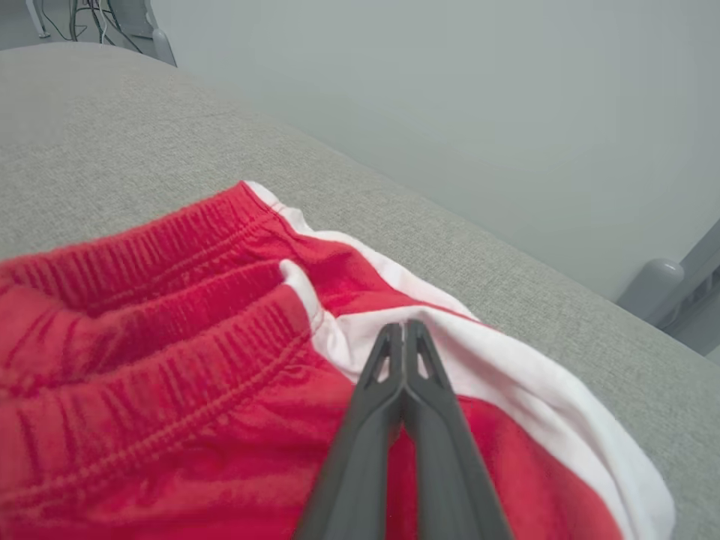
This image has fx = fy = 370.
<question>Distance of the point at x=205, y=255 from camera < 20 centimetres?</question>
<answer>yes</answer>
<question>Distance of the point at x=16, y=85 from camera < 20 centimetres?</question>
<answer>no</answer>
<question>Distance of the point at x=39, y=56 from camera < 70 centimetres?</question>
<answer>yes</answer>
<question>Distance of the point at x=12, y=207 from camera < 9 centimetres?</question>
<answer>no</answer>
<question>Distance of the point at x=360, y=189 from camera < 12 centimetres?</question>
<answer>no</answer>
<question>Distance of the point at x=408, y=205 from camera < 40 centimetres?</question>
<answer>yes</answer>
